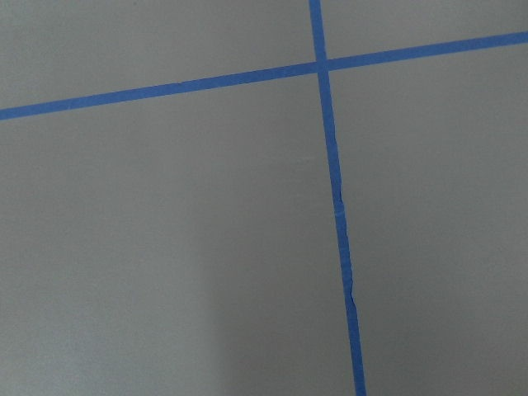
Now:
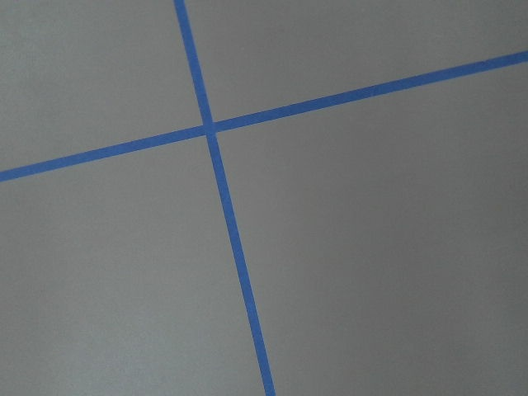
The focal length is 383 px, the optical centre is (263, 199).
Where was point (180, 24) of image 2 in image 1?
out of view
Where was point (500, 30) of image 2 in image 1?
[204, 52]
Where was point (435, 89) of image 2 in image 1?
[137, 107]
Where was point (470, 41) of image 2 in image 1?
[174, 61]
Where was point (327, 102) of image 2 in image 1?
[32, 111]
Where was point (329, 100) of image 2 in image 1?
[34, 109]
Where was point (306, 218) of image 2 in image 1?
[11, 224]
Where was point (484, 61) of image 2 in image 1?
[187, 82]
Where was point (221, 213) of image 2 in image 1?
out of view
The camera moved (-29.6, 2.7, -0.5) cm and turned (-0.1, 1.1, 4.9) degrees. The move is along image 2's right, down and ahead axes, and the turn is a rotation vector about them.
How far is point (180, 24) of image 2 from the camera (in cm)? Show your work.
Same point in image 1: out of view, so can't triangulate
Estimated depth ≈ 36.3 cm
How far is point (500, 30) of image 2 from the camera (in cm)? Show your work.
Same point in image 1: (204, 52)
Lens distortion: small
Without the rotation = (204, 52) rotated by (0.1, -1.1, -4.9) degrees = (184, 57)
Disparity in x = 184 − 500 = -316 px
Pixels from centre = 184 − 263 = -79 px
Depth = (focal length × move right − pixels from centre × move ahead) ÷ disparity = (383 × (-29.6) − (-79) × (-0.5)) ÷ (-316) = (-11336.8 − 39.5) ÷ (-316) = -11376.3 ÷ (-316) = 36.0 cm
